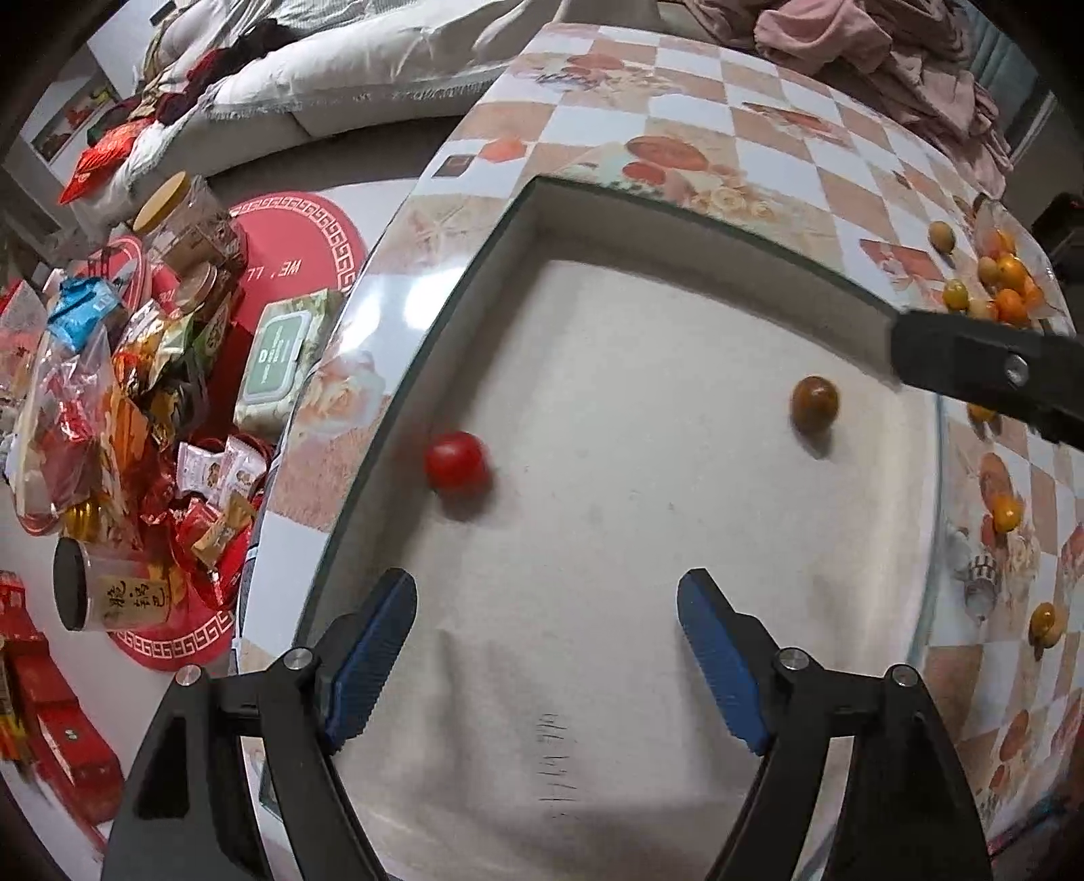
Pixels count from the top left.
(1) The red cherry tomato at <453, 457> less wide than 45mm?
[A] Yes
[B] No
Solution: A
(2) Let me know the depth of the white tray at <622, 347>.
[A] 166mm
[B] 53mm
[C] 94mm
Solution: A
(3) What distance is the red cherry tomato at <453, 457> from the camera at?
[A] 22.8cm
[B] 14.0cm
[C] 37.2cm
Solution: B
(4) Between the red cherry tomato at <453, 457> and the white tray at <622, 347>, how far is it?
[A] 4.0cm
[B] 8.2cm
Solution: B
